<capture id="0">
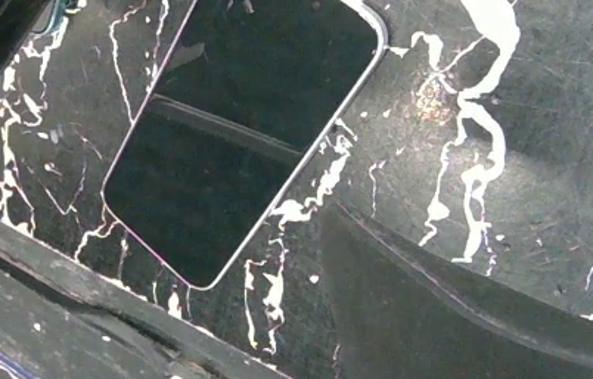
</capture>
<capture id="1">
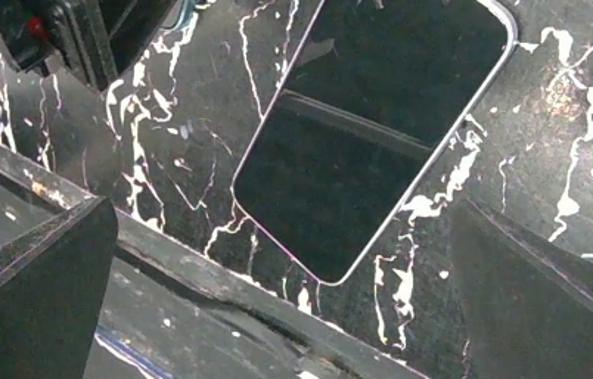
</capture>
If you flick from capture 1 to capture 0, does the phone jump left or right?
Left
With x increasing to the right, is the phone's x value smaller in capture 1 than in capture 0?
No
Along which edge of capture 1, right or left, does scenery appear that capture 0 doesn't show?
Left
